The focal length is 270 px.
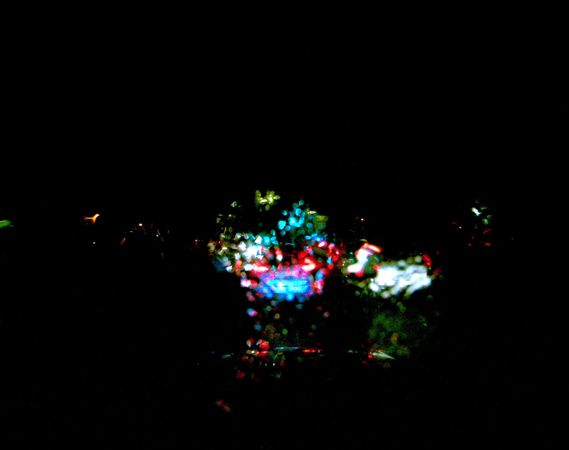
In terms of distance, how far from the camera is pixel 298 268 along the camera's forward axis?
622 centimetres

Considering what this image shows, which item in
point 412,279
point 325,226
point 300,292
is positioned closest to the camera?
point 300,292

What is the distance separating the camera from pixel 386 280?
675 cm

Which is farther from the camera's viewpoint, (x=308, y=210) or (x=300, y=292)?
(x=308, y=210)

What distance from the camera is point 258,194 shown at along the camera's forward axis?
1744cm

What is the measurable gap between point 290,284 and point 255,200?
1185 centimetres

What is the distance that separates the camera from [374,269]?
6834mm

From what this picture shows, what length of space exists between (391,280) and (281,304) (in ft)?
9.58

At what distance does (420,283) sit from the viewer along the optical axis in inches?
266

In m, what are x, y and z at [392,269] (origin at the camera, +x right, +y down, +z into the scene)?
(2.77, 1.13, 6.79)

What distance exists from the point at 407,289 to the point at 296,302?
2.93 m

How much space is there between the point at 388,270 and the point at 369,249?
723 mm

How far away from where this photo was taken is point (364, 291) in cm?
713

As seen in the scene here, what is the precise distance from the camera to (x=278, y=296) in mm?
6086

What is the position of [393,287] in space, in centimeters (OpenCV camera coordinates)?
(278, 156, 674)

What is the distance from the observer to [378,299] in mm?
6794

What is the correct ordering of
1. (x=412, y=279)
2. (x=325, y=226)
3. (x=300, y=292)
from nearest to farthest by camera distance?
1. (x=300, y=292)
2. (x=412, y=279)
3. (x=325, y=226)

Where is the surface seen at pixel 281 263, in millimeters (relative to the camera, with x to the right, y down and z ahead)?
(-62, 865, 6216)

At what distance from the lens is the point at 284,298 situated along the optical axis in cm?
602

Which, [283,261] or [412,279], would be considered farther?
[412,279]

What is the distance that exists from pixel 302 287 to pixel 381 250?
2.36m

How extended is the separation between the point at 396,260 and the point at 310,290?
8.02 feet
